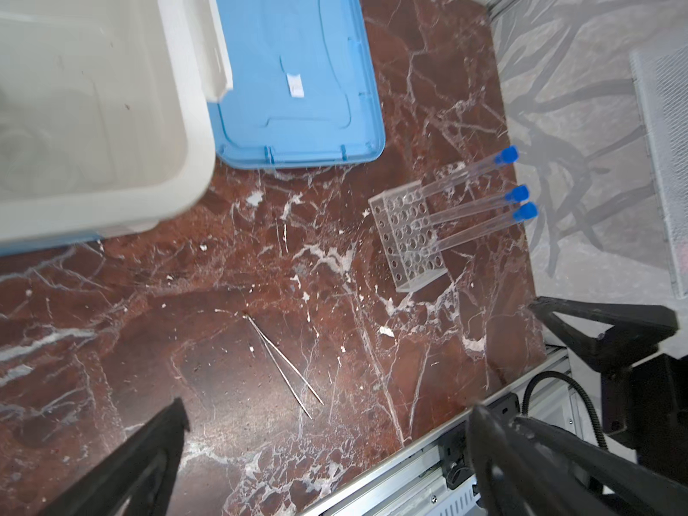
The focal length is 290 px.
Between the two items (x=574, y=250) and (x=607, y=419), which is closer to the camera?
(x=607, y=419)

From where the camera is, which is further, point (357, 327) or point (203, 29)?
point (357, 327)

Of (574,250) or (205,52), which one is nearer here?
(205,52)

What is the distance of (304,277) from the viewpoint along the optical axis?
352mm

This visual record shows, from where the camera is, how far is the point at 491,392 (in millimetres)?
522

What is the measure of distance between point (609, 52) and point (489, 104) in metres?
0.202

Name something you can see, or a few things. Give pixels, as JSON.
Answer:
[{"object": "clear holed tube rack", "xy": [407, 232]}]

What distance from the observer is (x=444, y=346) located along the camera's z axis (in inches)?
18.56

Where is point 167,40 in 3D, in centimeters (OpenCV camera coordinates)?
(-8.8, -10.1, 13.7)

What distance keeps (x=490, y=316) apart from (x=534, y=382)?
133 millimetres

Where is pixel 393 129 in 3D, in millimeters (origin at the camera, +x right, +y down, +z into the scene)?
(75, -187, 456)

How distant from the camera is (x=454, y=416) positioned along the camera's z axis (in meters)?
0.468

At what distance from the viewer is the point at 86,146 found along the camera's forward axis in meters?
0.245

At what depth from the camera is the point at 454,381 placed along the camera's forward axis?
0.475 m

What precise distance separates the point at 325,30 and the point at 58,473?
53.0 cm

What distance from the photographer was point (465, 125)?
55.6 centimetres

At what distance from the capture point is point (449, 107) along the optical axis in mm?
535

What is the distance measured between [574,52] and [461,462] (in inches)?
28.64
